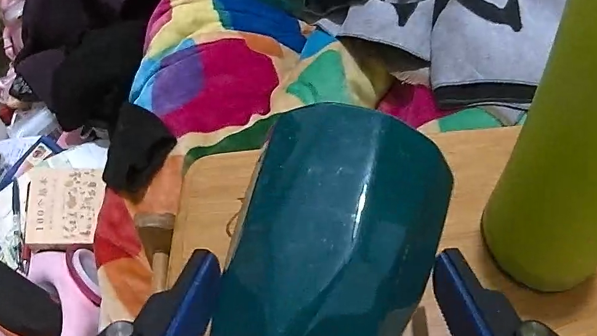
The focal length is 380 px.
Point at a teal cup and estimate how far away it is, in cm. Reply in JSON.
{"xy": [333, 251], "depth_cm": 9.9}
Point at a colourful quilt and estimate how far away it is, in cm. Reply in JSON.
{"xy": [230, 53], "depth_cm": 41.4}
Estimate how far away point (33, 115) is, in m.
0.559
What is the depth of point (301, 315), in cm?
9.4
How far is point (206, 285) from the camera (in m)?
0.100
